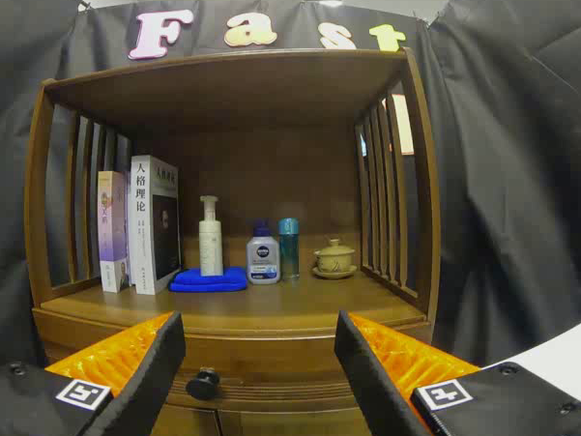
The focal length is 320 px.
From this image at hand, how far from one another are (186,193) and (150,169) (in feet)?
0.684

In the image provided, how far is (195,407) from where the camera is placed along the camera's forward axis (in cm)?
32.4

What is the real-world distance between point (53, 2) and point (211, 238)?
157.0 centimetres

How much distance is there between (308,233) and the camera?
70.1 centimetres

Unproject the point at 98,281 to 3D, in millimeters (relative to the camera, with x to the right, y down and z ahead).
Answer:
(-355, 146, 505)

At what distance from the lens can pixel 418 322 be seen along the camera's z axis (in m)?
0.351

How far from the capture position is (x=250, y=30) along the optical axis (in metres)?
1.242

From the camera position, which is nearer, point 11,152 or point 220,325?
point 220,325

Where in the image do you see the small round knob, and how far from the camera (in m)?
(201,383), 0.304 m

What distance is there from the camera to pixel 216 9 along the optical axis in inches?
48.73

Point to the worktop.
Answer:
(261, 309)

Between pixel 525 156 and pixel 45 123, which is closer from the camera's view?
pixel 45 123

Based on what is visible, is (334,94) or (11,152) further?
(11,152)

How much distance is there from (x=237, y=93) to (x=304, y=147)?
0.854 ft

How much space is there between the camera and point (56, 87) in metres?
0.348

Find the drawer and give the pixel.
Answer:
(261, 388)

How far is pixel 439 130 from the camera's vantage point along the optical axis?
128.6cm

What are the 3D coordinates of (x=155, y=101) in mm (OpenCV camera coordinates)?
(-233, -227, 477)

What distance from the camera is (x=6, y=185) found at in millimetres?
689

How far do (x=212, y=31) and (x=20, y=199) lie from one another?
1184mm
